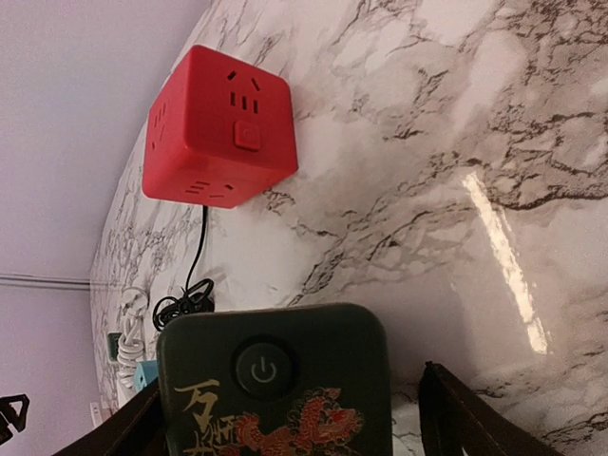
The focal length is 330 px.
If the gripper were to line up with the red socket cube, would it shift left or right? left
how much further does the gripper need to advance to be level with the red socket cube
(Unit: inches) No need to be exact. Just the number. 3
